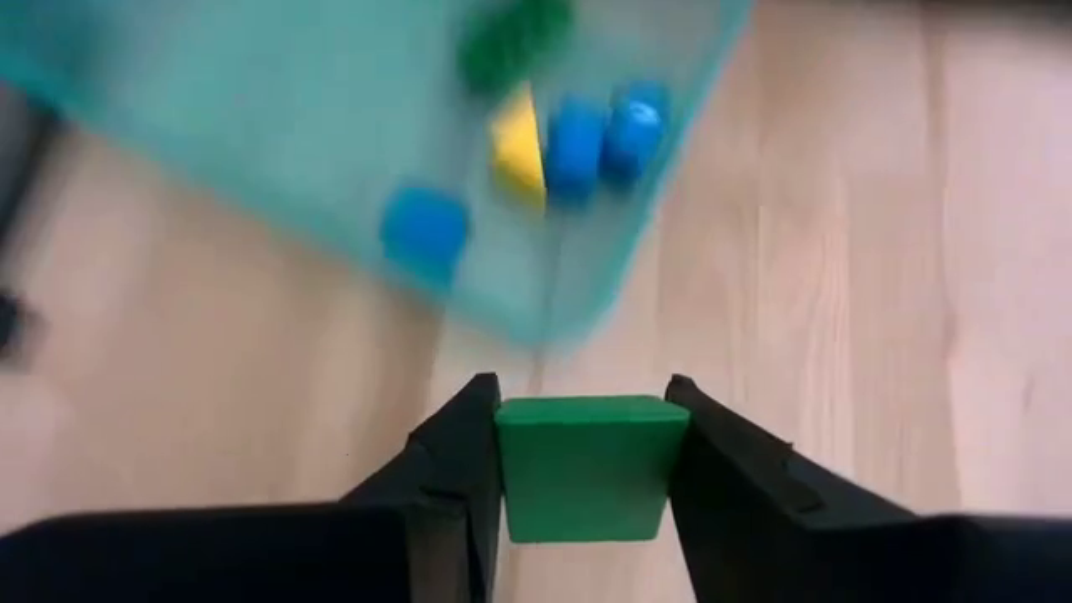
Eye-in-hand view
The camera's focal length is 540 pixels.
**Question:** To get the small blue four-stud plastic brick seen at [639, 118] sliding toward the small blue block seen at [426, 220], which side of it do I hit, right or left, camera view?
**Answer:** right

**Question:** If a lamp at the camera lit two equally pale objects, which would get less light, the small blue block seen at [426, 220] or the green block seen at [587, 446]?
**Answer:** the small blue block

**Question:** If the green block seen at [587, 446] is handed over to where the small blue block seen at [426, 220] sits, which way does it travel in the image, left or right?
**Answer:** left

